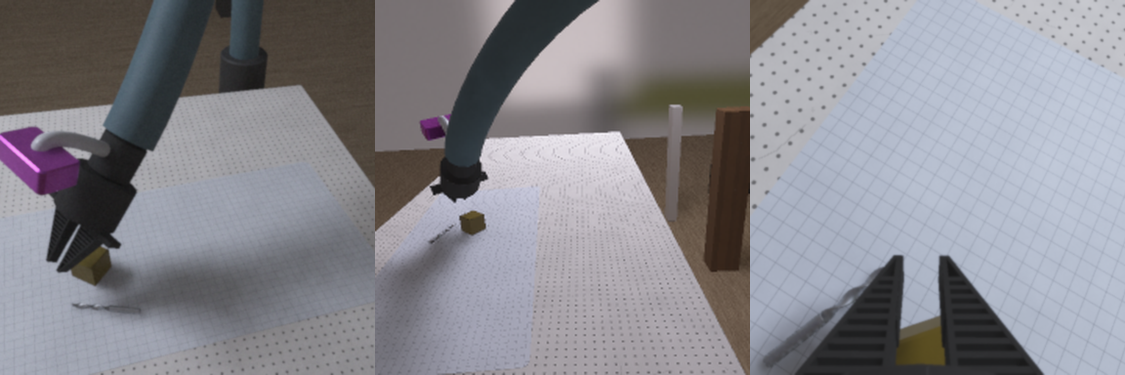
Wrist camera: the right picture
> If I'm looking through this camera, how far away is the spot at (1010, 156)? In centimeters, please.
19.8
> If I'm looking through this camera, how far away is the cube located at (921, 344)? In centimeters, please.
13.4
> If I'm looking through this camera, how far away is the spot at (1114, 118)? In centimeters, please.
21.5
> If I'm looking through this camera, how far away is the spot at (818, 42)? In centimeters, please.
20.7
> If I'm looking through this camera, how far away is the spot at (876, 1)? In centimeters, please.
22.2
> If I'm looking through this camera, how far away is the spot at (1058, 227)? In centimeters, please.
18.9
